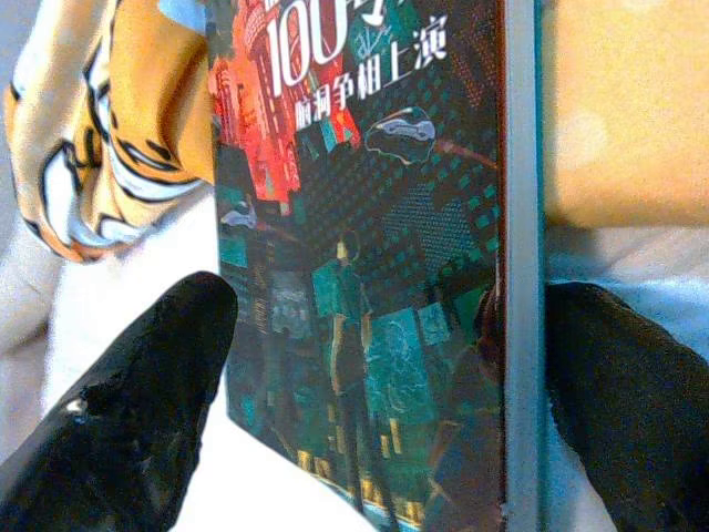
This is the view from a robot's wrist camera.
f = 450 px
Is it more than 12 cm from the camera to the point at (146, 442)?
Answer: No
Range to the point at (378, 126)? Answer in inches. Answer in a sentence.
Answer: The range from the camera to the point at (378, 126) is 4.0 in.
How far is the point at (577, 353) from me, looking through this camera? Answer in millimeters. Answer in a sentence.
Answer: The point at (577, 353) has a depth from the camera of 79 mm.
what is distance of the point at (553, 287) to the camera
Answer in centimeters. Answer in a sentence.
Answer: The distance from the camera to the point at (553, 287) is 9.1 cm.
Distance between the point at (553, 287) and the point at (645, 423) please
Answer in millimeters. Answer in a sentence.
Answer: The point at (553, 287) and the point at (645, 423) are 31 mm apart.
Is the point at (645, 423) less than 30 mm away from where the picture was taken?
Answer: No
